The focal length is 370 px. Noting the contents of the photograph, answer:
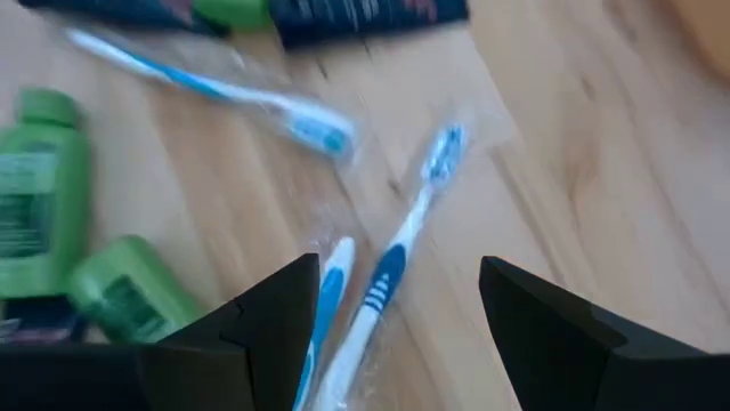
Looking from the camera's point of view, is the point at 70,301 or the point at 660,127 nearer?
the point at 70,301

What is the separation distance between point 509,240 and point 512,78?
8.8 cm

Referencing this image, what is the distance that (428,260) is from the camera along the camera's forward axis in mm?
188

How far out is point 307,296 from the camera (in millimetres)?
91

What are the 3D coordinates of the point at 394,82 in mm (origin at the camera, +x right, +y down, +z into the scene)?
(15, -67, 201)

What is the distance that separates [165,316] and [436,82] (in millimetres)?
175

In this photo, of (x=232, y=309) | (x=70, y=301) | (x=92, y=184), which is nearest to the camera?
(x=232, y=309)

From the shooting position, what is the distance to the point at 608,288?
18.5 cm

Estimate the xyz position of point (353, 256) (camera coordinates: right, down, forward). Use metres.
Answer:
(-0.006, 0.025, 0.187)

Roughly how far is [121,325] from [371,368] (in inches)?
4.50

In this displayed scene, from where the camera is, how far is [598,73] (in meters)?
0.20

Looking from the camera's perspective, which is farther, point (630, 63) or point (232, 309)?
point (630, 63)

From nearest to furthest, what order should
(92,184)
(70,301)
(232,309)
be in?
1. (232,309)
2. (70,301)
3. (92,184)

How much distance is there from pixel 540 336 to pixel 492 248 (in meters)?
0.12

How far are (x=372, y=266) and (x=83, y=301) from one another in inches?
5.17

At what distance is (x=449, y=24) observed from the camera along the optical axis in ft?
0.67

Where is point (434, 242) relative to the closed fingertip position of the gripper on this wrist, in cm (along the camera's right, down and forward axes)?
(2.4, -0.1, 8.0)

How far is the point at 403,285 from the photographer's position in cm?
18.6

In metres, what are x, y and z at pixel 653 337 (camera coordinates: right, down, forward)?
(0.048, 0.022, 0.062)

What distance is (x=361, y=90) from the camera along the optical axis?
200 millimetres

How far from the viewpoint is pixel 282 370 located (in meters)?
0.07

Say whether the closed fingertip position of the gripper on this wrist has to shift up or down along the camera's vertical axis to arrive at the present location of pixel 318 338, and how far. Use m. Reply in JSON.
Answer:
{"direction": "down", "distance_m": 0.045}

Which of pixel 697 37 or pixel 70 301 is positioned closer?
pixel 70 301

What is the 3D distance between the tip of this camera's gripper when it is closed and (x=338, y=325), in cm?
8.8

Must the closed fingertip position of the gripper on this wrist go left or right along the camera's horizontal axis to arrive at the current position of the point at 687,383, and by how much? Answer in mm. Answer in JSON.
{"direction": "right", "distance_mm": 29}

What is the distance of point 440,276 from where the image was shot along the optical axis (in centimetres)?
18.6

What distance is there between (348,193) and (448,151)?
0.06 m
